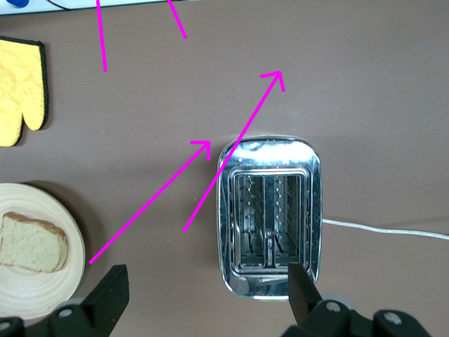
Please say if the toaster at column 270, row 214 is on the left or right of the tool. Right.
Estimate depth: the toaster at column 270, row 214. 39.6 cm.
